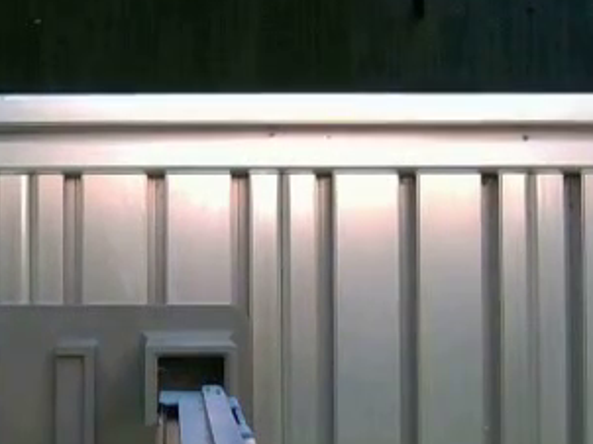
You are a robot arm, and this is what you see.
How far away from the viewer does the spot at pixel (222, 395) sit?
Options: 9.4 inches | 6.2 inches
9.4 inches
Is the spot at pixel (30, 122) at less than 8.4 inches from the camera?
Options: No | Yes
No
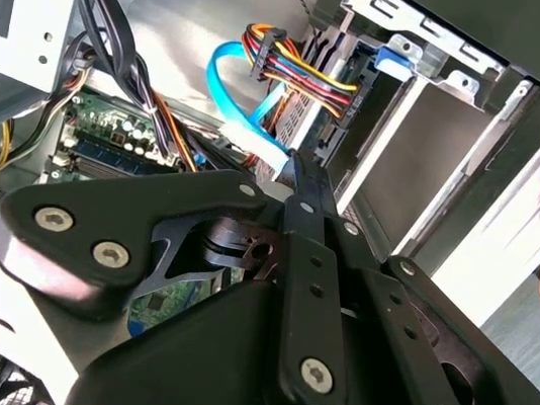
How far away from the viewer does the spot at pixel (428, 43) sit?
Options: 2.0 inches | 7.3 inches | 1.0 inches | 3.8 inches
7.3 inches
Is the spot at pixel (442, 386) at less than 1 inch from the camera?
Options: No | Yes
No
